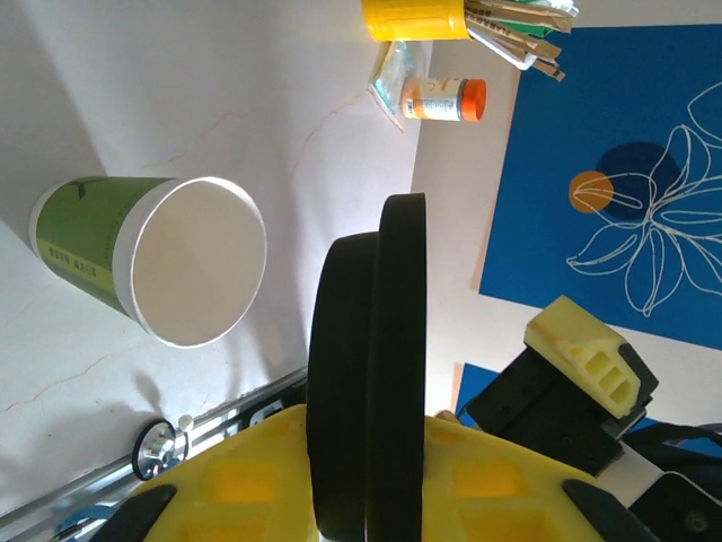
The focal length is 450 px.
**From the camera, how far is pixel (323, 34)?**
43.8 cm

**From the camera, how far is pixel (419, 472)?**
7.3 cm

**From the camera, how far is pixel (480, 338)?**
75.4 cm

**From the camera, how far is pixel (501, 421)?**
23.1 cm

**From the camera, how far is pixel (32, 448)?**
27.4 cm

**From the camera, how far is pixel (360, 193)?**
57.5 cm

